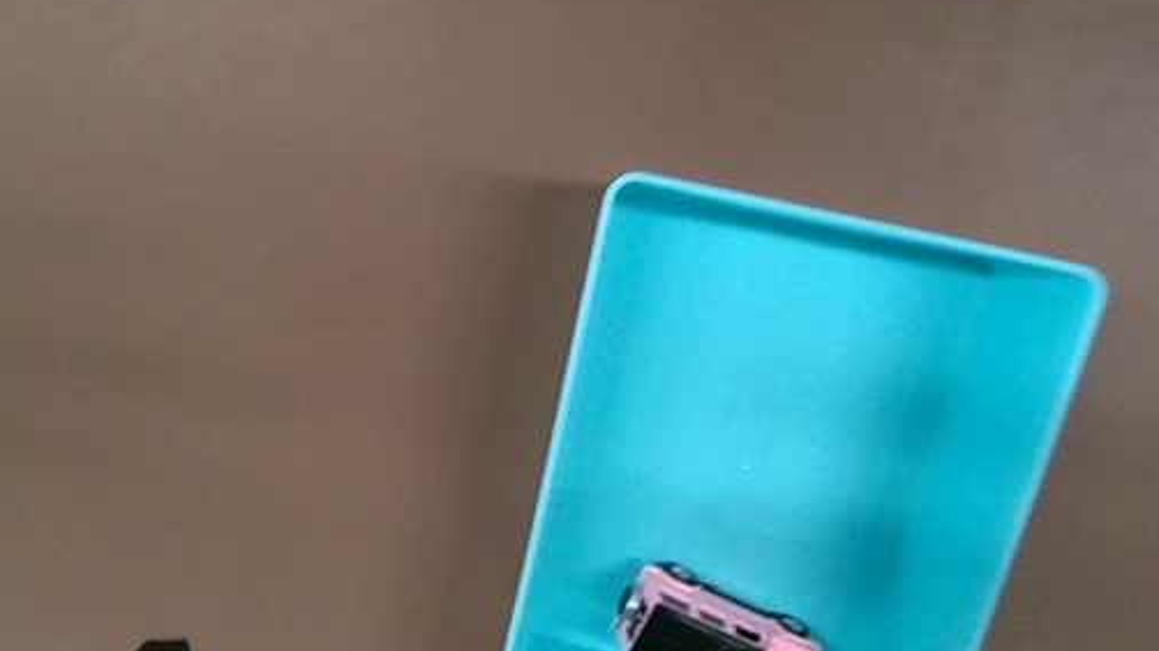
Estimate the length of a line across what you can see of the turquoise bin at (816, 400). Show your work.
True size ≈ 24.9 cm
Opposite edges: (550, 450), (1015, 552)
Size in the image = √((1015 - 550)² + (552 - 450)²) = 476 px
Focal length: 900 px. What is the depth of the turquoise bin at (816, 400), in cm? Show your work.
Depth = focal length · true size / size in the image = 900 · 24.9 / 476 = 47.1 cm
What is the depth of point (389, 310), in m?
0.53
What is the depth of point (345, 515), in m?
0.56
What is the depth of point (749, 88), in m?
0.48
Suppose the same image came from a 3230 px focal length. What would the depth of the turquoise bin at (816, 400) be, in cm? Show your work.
Depth = focal length · true size / size in the image = 3230 · 24.9 / 476 = 169.0 cm
